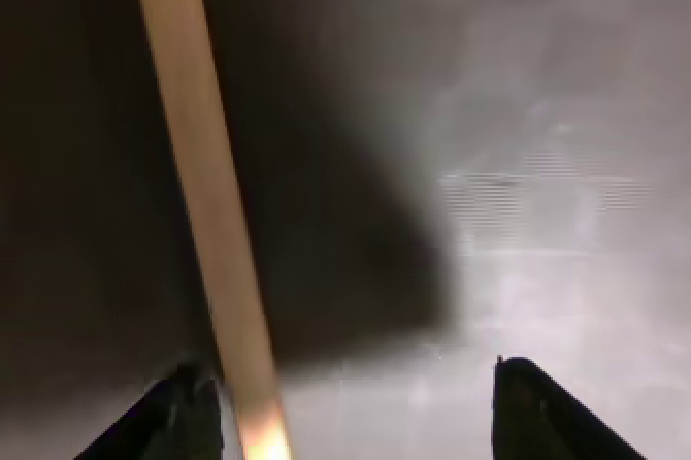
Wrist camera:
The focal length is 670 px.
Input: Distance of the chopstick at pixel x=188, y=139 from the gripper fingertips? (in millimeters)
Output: About 42 millimeters straight-line.
